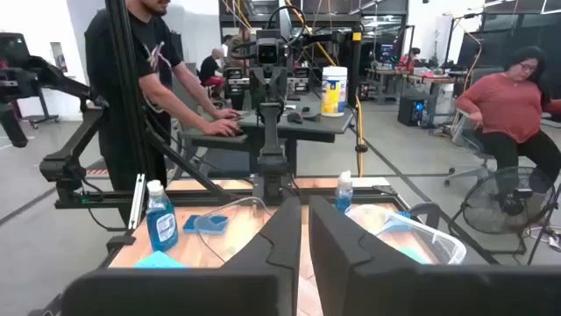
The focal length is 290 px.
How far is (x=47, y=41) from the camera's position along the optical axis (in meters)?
4.42

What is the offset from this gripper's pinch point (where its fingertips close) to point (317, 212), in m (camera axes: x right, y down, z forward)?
(0.002, -0.002, -0.020)

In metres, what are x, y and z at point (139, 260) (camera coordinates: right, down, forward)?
(-0.307, 0.221, 0.630)

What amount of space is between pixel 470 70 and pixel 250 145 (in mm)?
4067

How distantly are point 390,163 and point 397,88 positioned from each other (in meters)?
3.10

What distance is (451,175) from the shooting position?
3.08 m

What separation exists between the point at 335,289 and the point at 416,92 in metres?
5.58

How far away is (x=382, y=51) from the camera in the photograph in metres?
5.54

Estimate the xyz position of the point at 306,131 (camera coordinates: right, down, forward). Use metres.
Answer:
(0.113, -0.116, 1.128)

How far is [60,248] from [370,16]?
5.75 metres

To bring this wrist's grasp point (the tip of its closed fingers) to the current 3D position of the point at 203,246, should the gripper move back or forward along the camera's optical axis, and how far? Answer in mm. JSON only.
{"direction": "forward", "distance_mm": 565}

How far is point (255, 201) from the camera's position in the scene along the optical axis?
0.83 meters

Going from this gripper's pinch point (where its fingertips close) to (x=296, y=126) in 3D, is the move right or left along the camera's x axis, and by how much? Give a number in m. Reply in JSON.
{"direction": "right", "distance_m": 0.066}

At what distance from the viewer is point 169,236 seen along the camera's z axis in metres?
0.66

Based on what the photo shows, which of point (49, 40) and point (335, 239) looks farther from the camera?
point (49, 40)

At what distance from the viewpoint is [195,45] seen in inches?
213.99

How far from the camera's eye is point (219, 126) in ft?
3.96

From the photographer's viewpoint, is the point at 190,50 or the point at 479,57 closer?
the point at 479,57

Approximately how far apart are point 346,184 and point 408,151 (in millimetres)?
3591

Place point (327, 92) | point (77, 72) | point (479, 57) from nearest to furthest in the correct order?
1. point (327, 92)
2. point (479, 57)
3. point (77, 72)

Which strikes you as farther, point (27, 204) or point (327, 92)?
point (27, 204)

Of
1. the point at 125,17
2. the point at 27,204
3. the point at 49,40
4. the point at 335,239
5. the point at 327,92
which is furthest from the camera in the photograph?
the point at 49,40

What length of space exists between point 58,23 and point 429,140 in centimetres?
602.3

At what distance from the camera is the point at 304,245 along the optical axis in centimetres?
9.5

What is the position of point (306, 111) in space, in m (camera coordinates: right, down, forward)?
(0.138, -0.239, 1.381)

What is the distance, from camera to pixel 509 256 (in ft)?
6.10

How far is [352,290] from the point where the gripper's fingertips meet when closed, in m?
0.05
